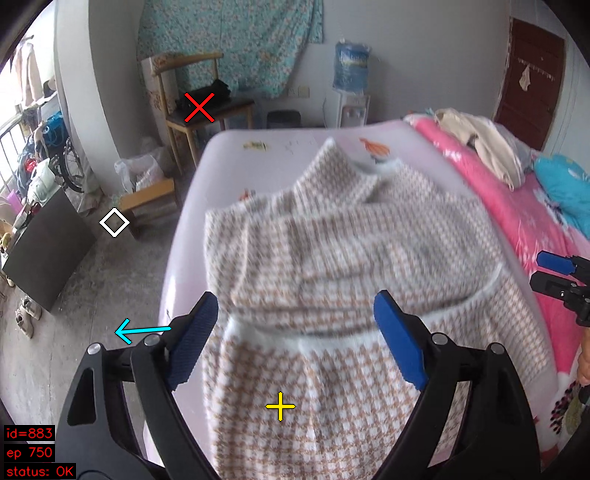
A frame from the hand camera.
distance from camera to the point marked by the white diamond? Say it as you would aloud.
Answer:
Ninety-nine centimetres.
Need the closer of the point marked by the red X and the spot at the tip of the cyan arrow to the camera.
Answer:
The spot at the tip of the cyan arrow.
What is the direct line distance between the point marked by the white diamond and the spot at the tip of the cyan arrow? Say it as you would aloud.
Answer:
Sixty-eight centimetres.
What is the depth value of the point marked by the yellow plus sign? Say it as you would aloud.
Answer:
Sixteen centimetres.
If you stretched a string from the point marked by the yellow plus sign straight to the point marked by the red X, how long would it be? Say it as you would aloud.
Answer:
One hundred twenty centimetres.
